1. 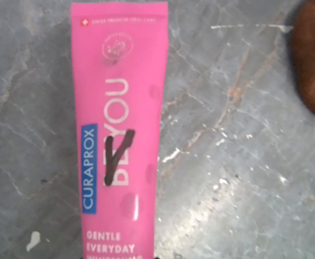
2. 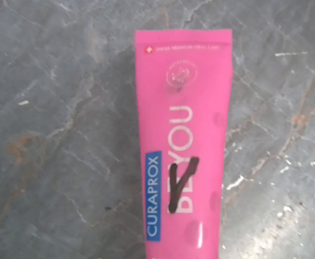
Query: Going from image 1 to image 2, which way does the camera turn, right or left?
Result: left
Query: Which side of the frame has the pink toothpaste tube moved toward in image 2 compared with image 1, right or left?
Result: right
